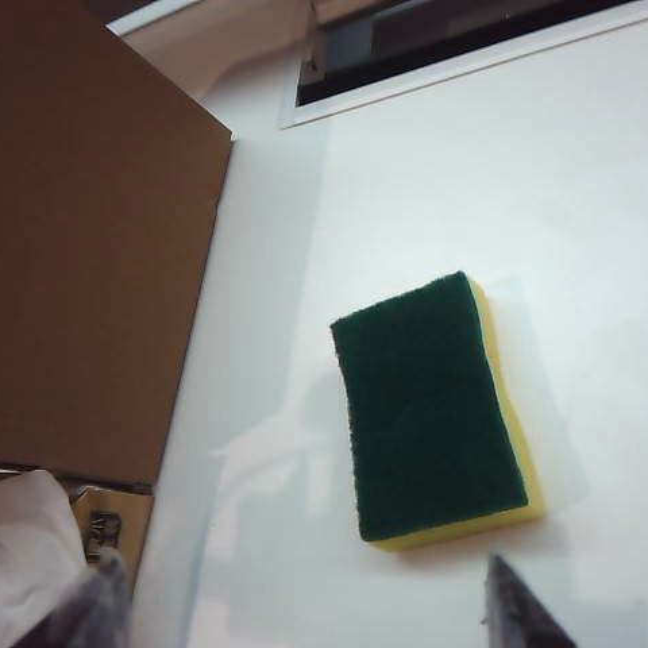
forward gap from the fingertips along the approach axis to the box located at [76, 169]: 24.4 cm
sideways offset of the box located at [76, 169] from fingertips: 14.5 cm left
the sponge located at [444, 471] L/R of the gripper: Right
TCP approach distance the sponge: 11.3 cm
